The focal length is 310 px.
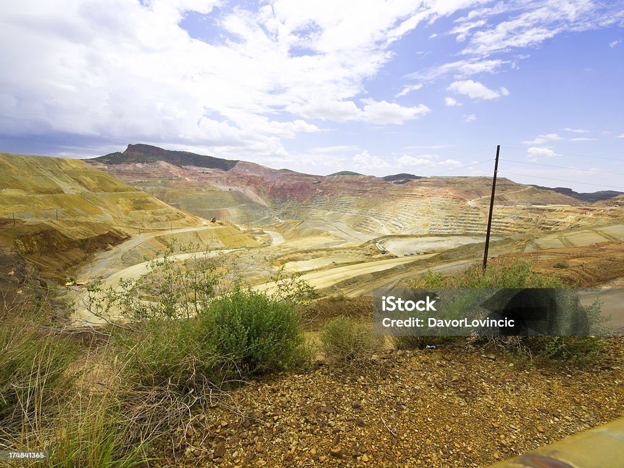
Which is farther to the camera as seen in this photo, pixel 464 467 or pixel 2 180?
pixel 2 180

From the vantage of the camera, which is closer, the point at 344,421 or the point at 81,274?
the point at 344,421

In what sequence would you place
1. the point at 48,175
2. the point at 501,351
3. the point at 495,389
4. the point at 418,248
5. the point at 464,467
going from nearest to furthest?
the point at 464,467, the point at 495,389, the point at 501,351, the point at 418,248, the point at 48,175

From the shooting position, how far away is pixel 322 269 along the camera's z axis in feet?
110

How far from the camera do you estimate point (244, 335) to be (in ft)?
14.7

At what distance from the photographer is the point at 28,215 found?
42062mm

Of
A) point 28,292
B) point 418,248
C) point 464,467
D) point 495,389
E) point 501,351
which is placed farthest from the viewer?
point 418,248

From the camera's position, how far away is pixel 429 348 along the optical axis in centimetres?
525

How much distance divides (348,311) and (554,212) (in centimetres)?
5193

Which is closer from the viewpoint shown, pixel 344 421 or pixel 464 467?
pixel 464 467

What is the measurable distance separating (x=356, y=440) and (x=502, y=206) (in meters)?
66.1

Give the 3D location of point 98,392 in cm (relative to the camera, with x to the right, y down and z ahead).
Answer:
(-221, 163, 323)

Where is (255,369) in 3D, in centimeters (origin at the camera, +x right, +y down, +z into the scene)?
(-77, 186, 430)

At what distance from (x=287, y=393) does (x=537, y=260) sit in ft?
68.3

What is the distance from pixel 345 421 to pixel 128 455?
6.75ft

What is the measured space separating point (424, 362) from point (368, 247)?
142ft

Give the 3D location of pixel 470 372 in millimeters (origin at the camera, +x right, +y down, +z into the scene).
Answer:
(2229, 1945, 4410)

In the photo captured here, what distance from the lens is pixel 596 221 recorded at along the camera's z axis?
4422 cm

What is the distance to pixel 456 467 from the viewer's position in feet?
9.19

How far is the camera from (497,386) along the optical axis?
4059mm

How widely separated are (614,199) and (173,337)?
80711 mm

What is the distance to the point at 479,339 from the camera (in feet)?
17.6

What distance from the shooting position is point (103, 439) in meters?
2.77
